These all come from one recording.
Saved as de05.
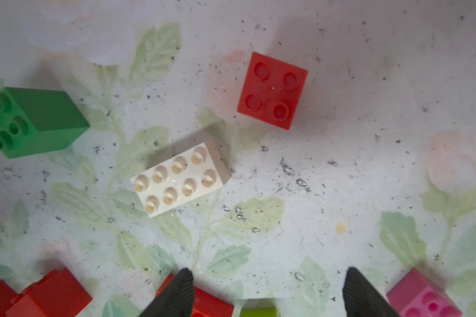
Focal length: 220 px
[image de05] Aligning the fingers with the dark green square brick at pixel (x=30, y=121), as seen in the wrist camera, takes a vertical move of 1.6 inches up.
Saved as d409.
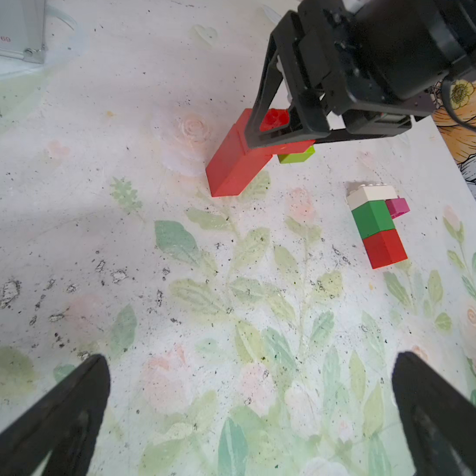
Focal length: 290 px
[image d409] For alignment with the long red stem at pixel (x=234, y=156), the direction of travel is left.
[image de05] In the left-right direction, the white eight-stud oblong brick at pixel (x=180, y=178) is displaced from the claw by 2.5 inches to the left.
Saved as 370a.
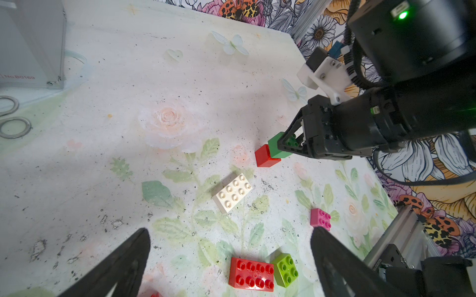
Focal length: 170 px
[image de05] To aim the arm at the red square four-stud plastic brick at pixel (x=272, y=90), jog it 0.0 inches to the right and 2.4 inches up.
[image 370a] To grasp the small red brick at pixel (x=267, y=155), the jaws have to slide right.
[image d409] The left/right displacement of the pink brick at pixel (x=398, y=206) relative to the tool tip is 7.8 inches to the right.
